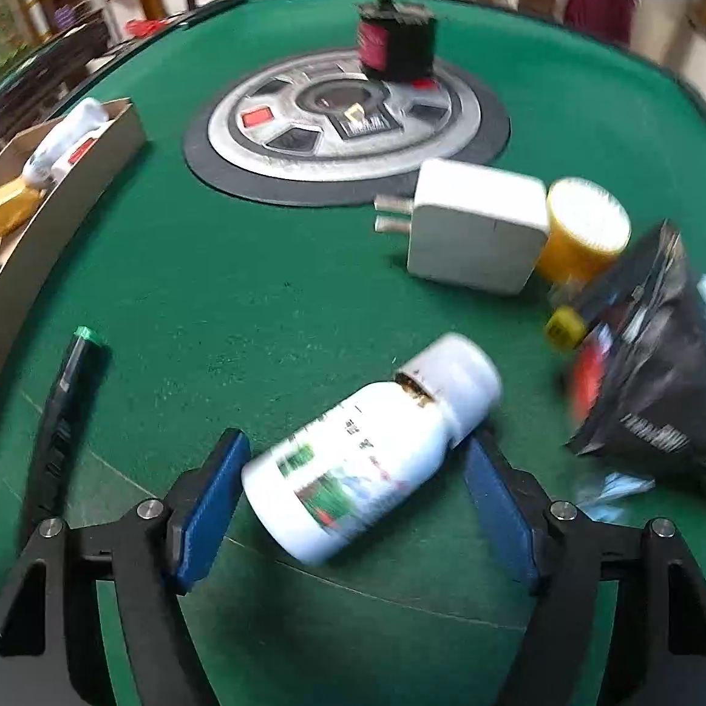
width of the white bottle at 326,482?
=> 33mm
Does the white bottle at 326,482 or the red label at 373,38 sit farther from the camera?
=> the red label
